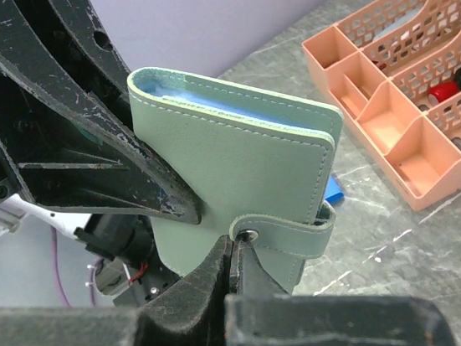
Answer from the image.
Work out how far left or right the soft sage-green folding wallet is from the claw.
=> My estimate is 5 mm right.
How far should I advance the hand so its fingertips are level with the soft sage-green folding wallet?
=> About 7 mm.
